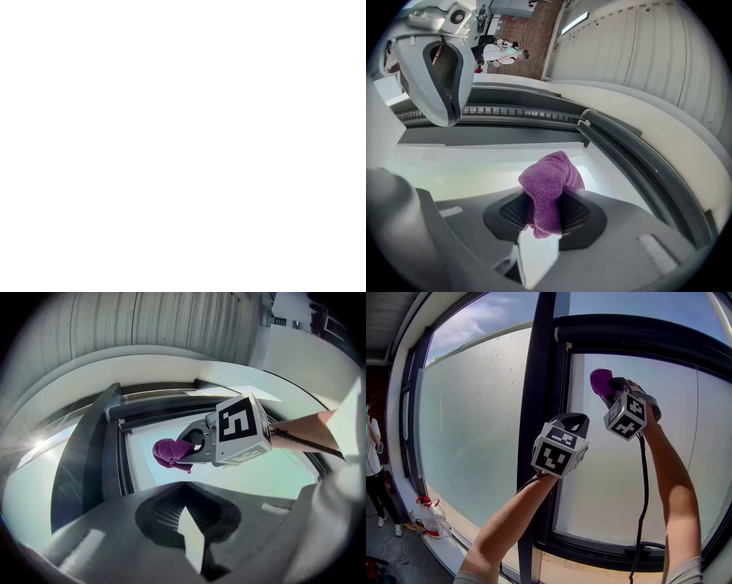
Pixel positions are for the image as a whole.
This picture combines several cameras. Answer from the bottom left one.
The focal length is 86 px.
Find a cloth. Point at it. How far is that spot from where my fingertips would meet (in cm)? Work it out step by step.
Where the fingertips would meet: at (190, 478), depth ≈ 11.0 cm
Cloth: at (169, 453), depth ≈ 18.8 cm
Forward = object depth - fingertip depth = 18.8 - 11.0 = 7.8 cm
Right of the fingertips ≈ -4.2 cm
Down from the fingertips ≈ -2.1 cm
Distance = sqrt(forward^2 + right^2 + down^2) = sqrt(7.8^2 + (-4.2)^2 + (-2.1)^2) = 9.1 cm
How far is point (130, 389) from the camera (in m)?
0.705
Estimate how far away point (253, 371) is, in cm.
45.5
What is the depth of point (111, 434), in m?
0.167
